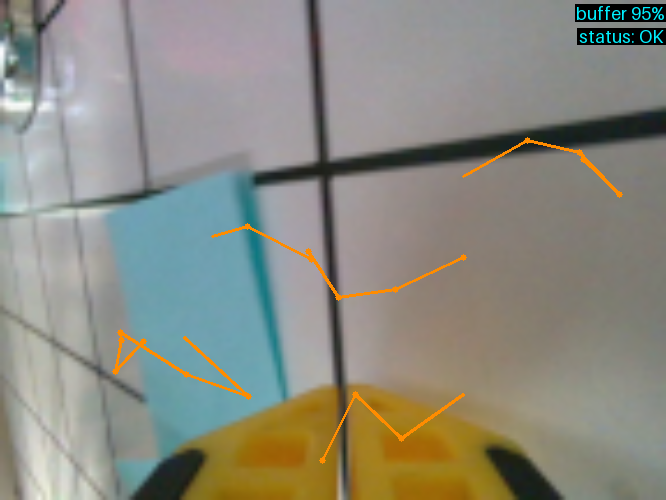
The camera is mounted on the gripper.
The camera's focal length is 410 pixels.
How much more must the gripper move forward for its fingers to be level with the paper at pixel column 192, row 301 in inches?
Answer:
2.5 inches
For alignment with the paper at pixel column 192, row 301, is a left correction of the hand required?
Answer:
yes
